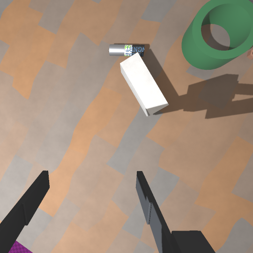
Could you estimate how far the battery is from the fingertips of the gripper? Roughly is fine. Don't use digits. Twenty-six centimetres
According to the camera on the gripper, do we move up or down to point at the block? Up
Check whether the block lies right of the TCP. Yes
